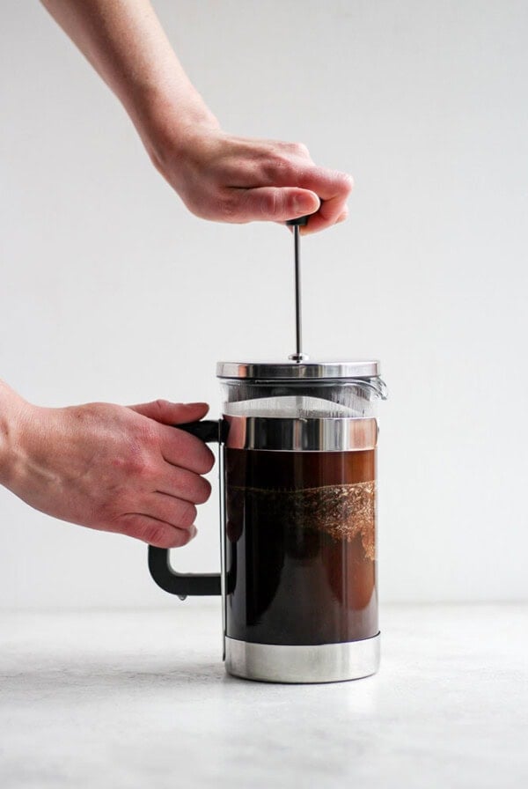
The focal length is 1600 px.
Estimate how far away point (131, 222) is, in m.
1.365
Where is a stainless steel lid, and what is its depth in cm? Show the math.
Position in the image: (297, 371)
Endpoints: (216, 371), (378, 369)
Span in the image = sqrt((378 - 216)^2 + (371 - 369)^2) = 162 px
True span ≈ 10.5 cm
Depth = focal length * true span / span in the image = 1600 * 10.5 / 162 = 103.7 cm
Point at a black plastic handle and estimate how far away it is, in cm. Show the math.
Position in the image: (163, 555)
Endpoints: (179, 597), (205, 419)
Span in the image = sqrt((205 - 179)^2 + (597 - 419)^2) = 180 px
True span ≈ 12.4 cm
Depth = focal length * true span / span in the image = 1600 * 12.4 / 180 = 110.2 cm
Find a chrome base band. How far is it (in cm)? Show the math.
Position in the image: (303, 661)
Endpoints: (225, 661), (378, 659)
Span in the image = sqrt((378 - 225)^2 + (661 - 659)^2) = 153 px
True span ≈ 10.2 cm
Depth = focal length * true span / span in the image = 1600 * 10.2 / 153 = 106.7 cm
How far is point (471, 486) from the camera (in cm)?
139.8
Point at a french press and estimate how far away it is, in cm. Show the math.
Position in the image: (293, 517)
Endpoints: (289, 679), (297, 228)
Span in the image = sqrt((297 - 289)^2 + (679 - 228)^2) = 451 px
True span ≈ 29.8 cm
Depth = focal length * true span / span in the image = 1600 * 29.8 / 451 = 105.7 cm
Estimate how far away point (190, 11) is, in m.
1.356
